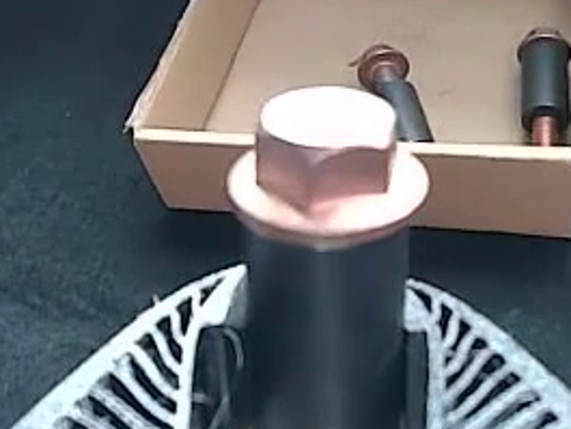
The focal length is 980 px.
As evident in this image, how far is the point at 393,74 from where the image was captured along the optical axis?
388mm

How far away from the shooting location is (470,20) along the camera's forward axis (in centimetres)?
41.9

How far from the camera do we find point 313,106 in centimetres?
11.4

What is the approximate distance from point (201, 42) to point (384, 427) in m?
0.294

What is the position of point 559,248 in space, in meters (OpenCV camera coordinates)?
(0.096, 0.012, 0.340)

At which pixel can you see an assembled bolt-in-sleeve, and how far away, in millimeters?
(326, 324), 116 millimeters

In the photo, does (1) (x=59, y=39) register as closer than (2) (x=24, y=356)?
No

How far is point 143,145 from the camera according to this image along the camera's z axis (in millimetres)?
345

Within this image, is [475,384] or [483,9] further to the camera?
[483,9]

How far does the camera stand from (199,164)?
1.140 ft

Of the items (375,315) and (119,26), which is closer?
(375,315)

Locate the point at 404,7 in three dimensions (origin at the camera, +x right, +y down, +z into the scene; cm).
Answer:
(5.3, -9.3, 43.3)

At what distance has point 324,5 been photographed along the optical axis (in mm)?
446

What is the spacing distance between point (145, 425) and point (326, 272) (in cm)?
2.5

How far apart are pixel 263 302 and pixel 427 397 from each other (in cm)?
2.2

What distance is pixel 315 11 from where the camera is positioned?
1.459ft

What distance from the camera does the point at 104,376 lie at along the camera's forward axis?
11.3cm
